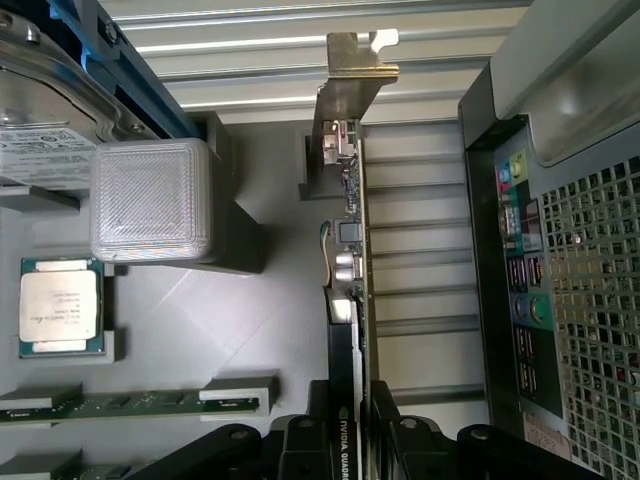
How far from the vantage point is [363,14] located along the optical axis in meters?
0.25

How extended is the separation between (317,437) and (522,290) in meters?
0.14

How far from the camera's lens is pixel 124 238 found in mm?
88

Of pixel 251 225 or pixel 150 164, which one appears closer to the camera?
pixel 150 164

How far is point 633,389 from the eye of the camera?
126 millimetres

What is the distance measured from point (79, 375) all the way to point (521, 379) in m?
0.24

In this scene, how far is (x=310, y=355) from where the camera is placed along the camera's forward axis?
0.729 feet

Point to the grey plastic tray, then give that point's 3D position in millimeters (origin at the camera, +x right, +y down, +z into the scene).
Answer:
(201,341), at (-67, 55, 222)

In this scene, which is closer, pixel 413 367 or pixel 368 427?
pixel 368 427

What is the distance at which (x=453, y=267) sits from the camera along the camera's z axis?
232 millimetres

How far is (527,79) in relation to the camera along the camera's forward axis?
6.00 inches

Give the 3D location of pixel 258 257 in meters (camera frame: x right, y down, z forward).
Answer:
(-0.033, 0.007, 0.213)

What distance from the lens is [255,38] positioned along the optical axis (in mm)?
247

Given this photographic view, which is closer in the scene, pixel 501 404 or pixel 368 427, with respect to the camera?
pixel 368 427

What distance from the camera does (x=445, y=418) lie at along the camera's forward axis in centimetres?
22.4

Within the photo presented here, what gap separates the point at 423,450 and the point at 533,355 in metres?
0.13

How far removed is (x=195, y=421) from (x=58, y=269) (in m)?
0.11

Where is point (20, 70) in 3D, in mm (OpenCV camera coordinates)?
(-77, -45, 100)
